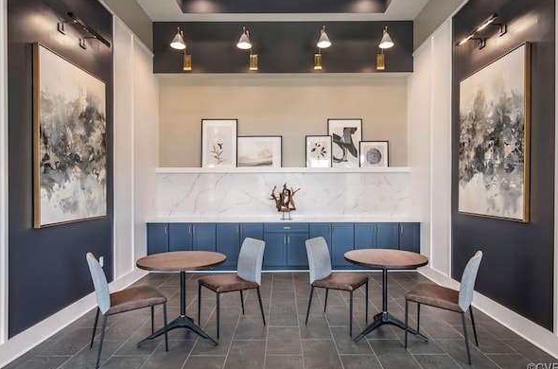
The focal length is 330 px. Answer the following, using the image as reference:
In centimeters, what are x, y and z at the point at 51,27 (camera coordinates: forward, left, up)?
(320, 218, 150)

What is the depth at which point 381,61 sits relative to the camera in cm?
528

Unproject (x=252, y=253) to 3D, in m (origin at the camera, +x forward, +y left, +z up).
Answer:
(3.50, 0.28, -0.71)

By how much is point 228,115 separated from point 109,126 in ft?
7.37

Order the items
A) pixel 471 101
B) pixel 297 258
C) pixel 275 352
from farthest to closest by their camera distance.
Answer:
pixel 297 258 → pixel 471 101 → pixel 275 352

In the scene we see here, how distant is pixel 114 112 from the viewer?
14.3ft

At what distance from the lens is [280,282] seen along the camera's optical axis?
16.0ft

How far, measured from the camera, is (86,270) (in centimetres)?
379

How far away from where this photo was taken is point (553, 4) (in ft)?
8.83

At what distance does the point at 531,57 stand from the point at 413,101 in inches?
107

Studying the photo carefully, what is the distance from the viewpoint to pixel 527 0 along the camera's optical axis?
9.87 ft

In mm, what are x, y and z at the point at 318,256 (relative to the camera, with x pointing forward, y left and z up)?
(3507, -413, -758)

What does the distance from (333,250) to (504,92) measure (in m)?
3.19

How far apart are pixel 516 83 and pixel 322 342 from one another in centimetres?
301

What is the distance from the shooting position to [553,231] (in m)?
2.71

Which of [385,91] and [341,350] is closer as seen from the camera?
[341,350]

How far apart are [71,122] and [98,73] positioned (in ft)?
2.85

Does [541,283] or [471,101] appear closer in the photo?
[541,283]

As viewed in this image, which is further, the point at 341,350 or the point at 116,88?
the point at 116,88

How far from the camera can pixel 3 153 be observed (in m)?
2.66

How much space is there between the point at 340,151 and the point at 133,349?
4.32 meters

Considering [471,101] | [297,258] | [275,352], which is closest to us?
[275,352]

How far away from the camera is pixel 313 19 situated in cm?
542
